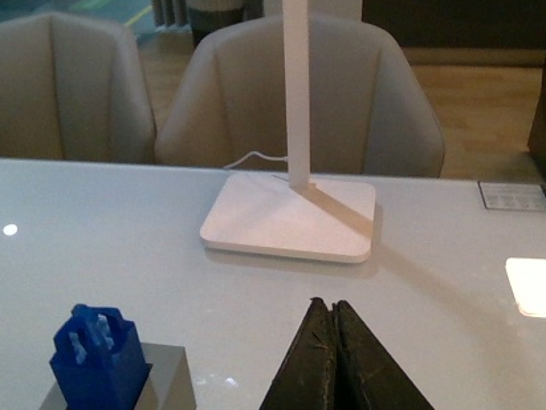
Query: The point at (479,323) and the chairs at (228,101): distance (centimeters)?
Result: 57.3
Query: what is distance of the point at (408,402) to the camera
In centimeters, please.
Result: 7.3
